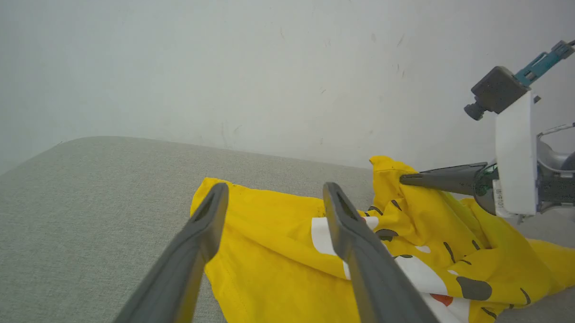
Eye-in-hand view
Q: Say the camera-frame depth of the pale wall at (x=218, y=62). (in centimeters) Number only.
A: 53.3
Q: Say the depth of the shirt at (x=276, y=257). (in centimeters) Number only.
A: 23.4
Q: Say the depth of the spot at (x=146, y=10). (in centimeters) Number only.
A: 47.6
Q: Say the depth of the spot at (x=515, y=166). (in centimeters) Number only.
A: 17.6
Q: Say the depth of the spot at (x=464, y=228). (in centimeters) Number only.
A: 26.4
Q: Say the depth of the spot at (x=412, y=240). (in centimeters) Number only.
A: 27.5
